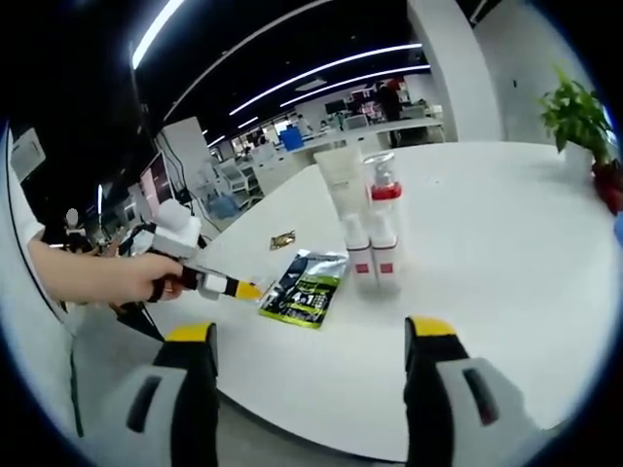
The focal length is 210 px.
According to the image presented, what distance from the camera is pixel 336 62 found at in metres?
3.339

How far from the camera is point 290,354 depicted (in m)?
0.221

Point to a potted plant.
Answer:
[579,122]

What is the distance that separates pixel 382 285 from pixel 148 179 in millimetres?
909

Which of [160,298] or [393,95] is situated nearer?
[160,298]

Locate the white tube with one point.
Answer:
(347, 209)

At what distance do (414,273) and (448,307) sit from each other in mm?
79

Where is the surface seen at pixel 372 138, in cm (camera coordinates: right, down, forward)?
(71.9, -108.3, 210.8)

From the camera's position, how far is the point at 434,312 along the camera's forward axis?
19.8cm

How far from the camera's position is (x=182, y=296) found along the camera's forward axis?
419 mm

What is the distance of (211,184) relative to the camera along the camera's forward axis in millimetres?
3705

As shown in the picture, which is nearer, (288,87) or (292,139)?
(292,139)

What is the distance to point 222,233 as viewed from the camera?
2.287ft

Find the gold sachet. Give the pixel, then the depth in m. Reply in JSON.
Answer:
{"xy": [281, 238], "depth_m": 0.503}

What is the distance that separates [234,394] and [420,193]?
1.831 ft

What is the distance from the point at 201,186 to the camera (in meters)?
3.898

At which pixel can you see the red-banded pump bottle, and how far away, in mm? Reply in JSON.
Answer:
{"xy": [385, 192], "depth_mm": 227}

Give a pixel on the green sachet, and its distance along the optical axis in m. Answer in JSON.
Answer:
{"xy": [306, 284], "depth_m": 0.323}

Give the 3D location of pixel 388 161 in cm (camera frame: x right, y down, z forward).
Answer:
(9.3, -8.3, 21.8)

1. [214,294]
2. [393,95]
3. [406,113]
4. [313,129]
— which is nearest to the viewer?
[214,294]

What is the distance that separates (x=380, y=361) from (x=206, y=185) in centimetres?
440.4

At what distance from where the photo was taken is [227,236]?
655 mm
